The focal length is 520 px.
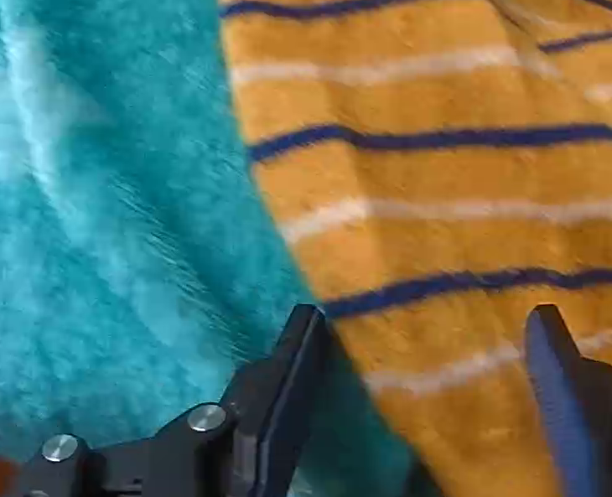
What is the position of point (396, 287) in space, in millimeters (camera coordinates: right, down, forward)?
(20, 9, 112)

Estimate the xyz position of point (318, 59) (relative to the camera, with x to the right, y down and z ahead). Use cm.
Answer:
(0.2, -4.6, 12.1)

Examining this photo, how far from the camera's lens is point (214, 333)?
0.110 meters

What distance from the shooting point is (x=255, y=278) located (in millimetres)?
123

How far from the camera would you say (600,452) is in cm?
6.4

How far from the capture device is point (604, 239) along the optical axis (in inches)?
4.55

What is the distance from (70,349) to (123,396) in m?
0.017

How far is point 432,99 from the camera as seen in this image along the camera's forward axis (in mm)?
117

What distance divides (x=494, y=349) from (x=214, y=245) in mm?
69

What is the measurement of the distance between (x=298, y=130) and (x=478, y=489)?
0.319ft

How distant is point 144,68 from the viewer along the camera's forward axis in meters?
0.128

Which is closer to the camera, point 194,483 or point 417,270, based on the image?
point 194,483

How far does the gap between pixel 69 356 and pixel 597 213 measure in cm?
13.7

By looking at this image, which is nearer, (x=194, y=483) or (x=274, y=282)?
(x=194, y=483)

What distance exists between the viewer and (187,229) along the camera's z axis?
0.121 meters

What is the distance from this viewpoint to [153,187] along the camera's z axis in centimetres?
12.1

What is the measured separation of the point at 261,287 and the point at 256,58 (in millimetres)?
56

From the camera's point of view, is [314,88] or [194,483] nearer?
[194,483]

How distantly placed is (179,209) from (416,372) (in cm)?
6.6

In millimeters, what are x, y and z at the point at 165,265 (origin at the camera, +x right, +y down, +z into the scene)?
(-31, 4, 112)

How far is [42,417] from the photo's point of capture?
0.118 metres
